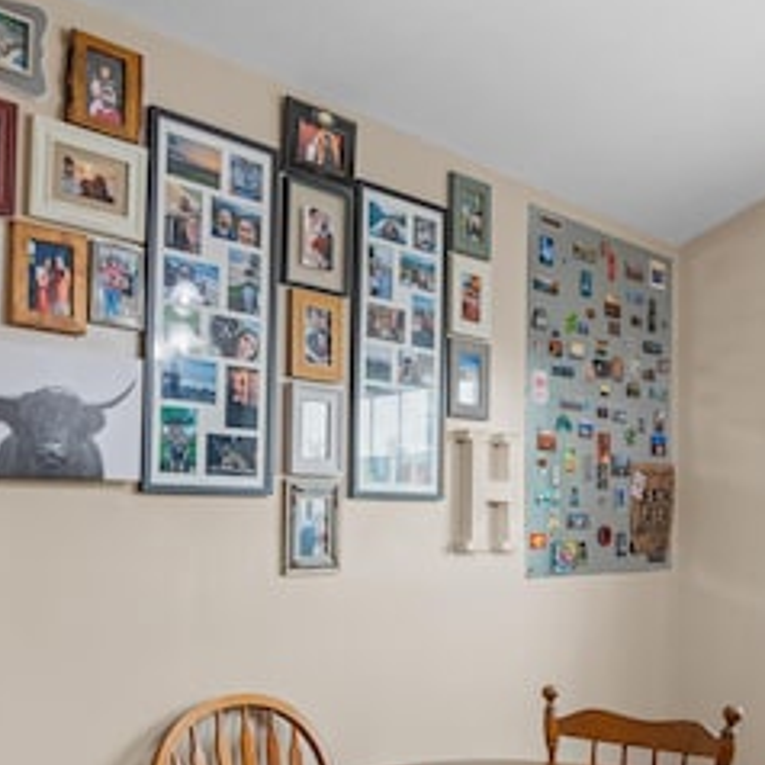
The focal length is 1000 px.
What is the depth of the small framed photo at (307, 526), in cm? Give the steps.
Opposite edges: (312, 478), (309, 572)
Physical size: about 22.5 cm
Size in the image = sqrt((312 - 309)^2 + (572 - 478)^2) = 94 px
Distance from the camera = focal length * physical size / size in the image = 1000 * 22.5 / 94 = 239.4 cm
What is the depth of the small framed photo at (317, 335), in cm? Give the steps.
Opposite edges: (317, 290), (317, 382)
Physical size: about 22.0 cm
Size in the image = 382 - 290 = 92 px
Distance from the camera = focal length * physical size / size in the image = 1000 * 22.0 / 92 = 239.1 cm
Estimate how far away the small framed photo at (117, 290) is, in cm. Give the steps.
Opposite edges: (120, 241), (117, 329)
Physical size: about 17.9 cm
Size in the image = sqrt((120 - 117)^2 + (329 - 241)^2) = 88 px
Distance from the camera = focal length * physical size / size in the image = 1000 * 17.9 / 88 = 203.4 cm
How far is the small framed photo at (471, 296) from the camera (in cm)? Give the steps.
Opposite edges: (471, 257), (470, 336)
Physical size: about 22.5 cm
Size in the image = sqrt((471 - 470)^2 + (336 - 257)^2) = 79 px
Distance from the camera = focal length * physical size / size in the image = 1000 * 22.5 / 79 = 284.8 cm
